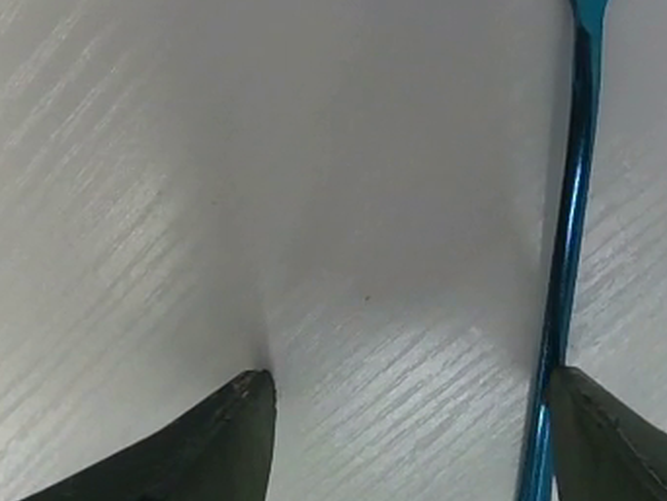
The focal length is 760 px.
* **sensor-to-spot at pixel <141, 8> distance:** 12.5 centimeters
* **measured depth of the spot at pixel <153, 365>:** 15.0 centimeters
* **depth reading for the spot at pixel <504, 153>:** 13.2 centimeters
* **the spot at pixel <311, 492> z-depth:** 16.1 centimeters
* **viewer distance to the spot at pixel <402, 186>:** 13.5 centimeters
